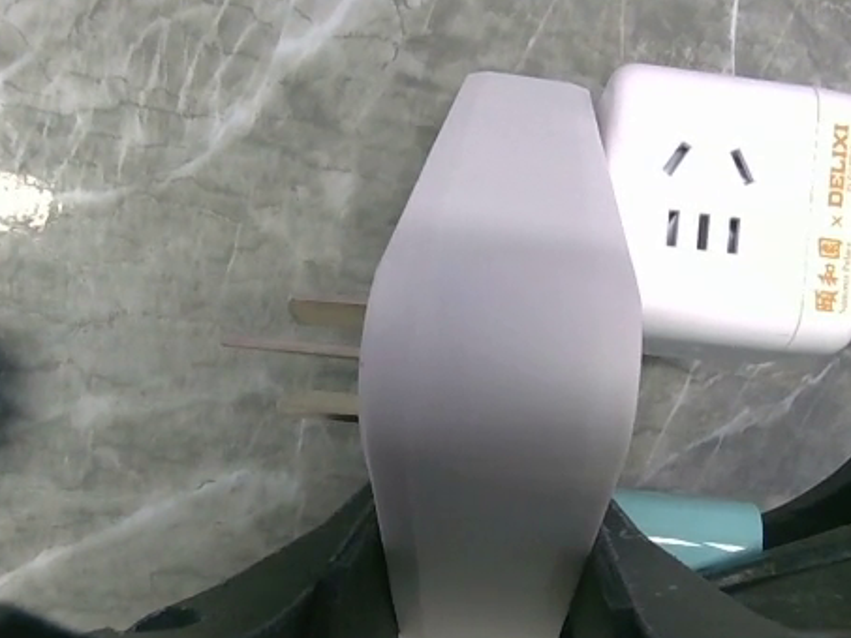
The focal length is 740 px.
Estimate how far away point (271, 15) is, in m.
0.166
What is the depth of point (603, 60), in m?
0.213
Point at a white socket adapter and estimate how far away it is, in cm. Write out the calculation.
Position in the image: (742, 179)
Endpoints: (717, 356), (741, 79)
Size in pixels = √((741 - 717)² + (356 - 79)²) = 278 px
Real size ≈ 5.4 cm
Depth = focal length · real size / size in pixels = 740 · 5.4 / 278 = 14.4 cm
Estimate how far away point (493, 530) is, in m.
0.099
